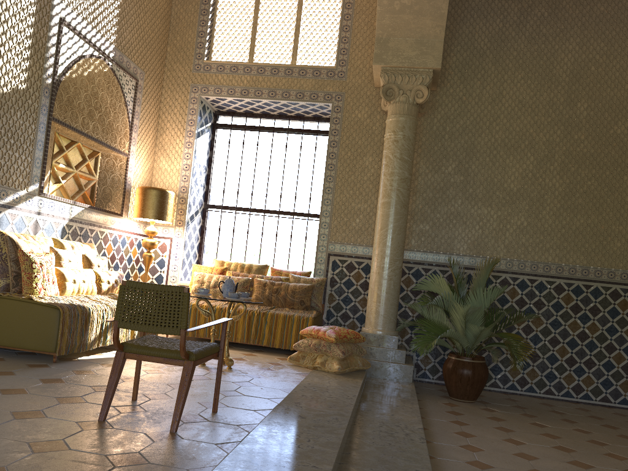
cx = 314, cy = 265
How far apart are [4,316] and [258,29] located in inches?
311

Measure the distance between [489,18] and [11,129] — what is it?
28.6 feet

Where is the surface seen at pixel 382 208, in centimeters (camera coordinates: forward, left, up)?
(990, -126, 104)

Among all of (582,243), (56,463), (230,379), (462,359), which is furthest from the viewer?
(582,243)

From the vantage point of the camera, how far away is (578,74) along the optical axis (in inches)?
407

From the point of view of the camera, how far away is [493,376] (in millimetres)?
10317

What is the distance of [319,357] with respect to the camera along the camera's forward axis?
8436 mm

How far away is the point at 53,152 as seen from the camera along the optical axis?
861 centimetres

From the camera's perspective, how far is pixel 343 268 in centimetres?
1083

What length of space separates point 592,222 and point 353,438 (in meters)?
7.17

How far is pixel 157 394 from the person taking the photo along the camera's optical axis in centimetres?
575

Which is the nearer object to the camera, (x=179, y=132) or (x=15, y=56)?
(x=15, y=56)

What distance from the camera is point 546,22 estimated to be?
1045 centimetres

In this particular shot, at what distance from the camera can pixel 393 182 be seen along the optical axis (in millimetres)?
9828

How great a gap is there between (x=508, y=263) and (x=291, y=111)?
5555mm

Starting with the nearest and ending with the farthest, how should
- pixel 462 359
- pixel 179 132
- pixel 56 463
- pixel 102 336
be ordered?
pixel 56 463
pixel 102 336
pixel 462 359
pixel 179 132

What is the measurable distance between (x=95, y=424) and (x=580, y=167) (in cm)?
949

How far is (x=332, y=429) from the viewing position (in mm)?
5124

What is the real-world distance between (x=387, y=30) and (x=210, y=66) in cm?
390

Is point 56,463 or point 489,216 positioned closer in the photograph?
point 56,463

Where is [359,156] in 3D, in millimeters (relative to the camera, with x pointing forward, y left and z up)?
(10879, -903, 2187)

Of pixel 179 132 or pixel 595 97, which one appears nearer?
pixel 595 97

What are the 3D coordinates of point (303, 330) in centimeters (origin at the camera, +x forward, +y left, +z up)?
(875, 16, -105)
